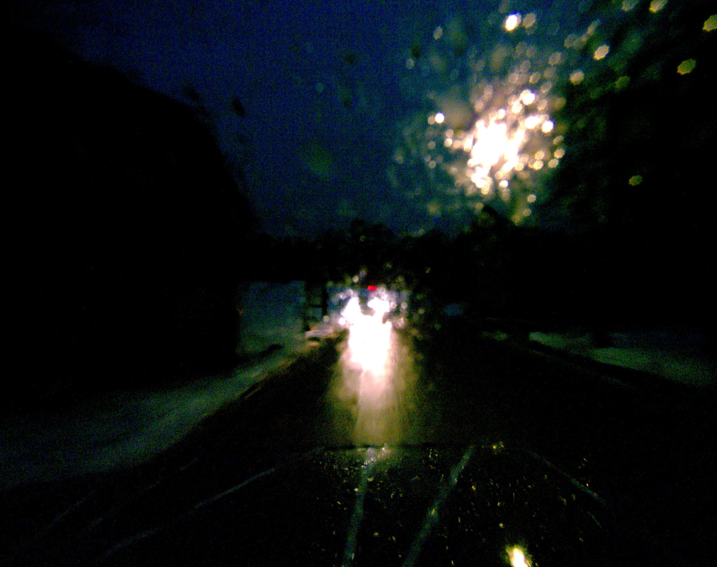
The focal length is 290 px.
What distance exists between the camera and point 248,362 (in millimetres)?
8133

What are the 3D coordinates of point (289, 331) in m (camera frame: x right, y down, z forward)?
(-3.10, 2.17, 13.25)

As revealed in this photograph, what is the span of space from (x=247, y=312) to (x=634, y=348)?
17.8 meters

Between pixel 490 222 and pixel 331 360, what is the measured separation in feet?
76.0

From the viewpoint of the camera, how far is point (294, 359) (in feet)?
25.4

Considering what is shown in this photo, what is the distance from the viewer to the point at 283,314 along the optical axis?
18874mm

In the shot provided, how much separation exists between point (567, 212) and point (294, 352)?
27.2 ft

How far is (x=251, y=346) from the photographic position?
10.0 metres

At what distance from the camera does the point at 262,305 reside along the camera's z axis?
21627mm

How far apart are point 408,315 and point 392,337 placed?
416 inches

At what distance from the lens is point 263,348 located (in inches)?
385

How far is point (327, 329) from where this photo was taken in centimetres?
1384

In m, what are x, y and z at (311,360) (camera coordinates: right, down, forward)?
(-1.27, 2.07, 7.82)

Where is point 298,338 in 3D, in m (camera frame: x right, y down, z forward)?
(-2.25, 2.07, 11.08)

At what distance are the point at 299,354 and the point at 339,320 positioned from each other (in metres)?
9.54

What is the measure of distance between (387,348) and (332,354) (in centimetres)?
162

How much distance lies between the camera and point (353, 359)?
25.4 ft

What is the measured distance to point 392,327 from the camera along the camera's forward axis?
13786 millimetres
